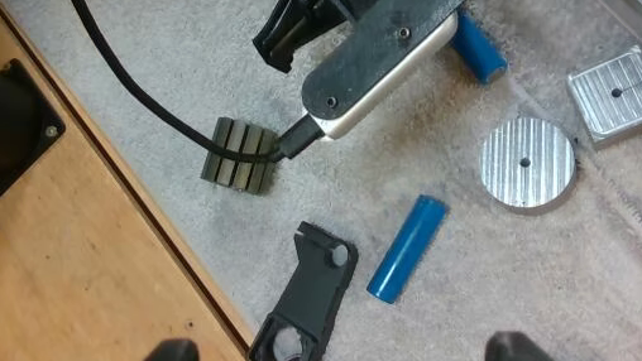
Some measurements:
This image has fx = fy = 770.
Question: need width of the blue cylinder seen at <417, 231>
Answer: 18 millimetres

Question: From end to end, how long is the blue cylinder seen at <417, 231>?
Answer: 66 millimetres

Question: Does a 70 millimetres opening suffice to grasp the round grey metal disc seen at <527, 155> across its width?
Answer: yes

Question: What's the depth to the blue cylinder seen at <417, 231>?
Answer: 441 millimetres

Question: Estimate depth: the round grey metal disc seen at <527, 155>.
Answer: 413 millimetres

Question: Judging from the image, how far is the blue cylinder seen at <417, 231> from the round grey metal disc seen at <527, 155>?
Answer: 75 millimetres

